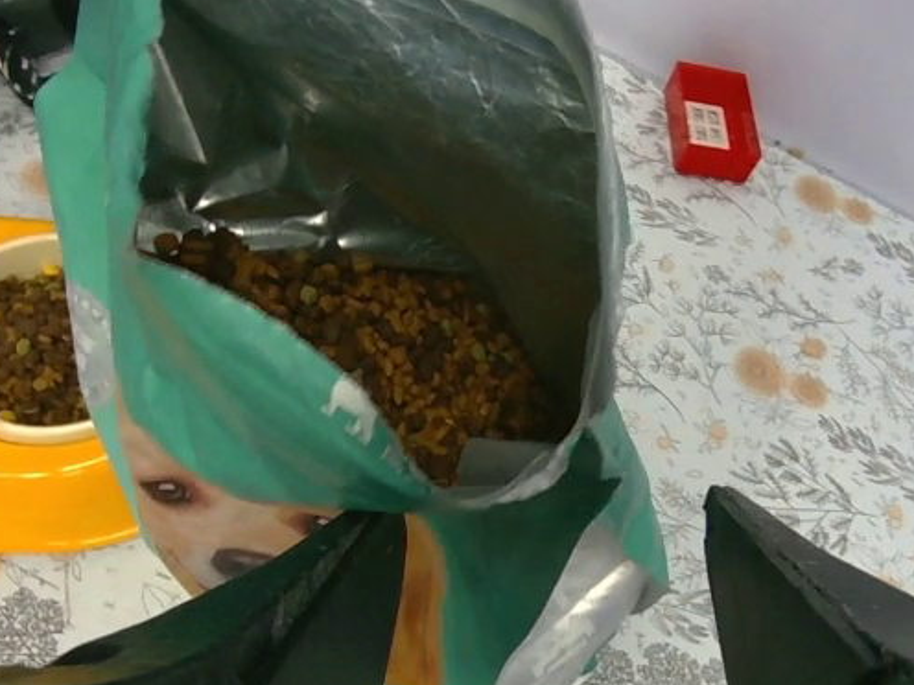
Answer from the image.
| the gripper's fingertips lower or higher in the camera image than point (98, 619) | higher |
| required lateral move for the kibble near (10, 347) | left |
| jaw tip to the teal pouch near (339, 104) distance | 11.9 centimetres |
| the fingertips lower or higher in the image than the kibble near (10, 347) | lower |
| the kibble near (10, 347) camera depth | 41.2 centimetres |
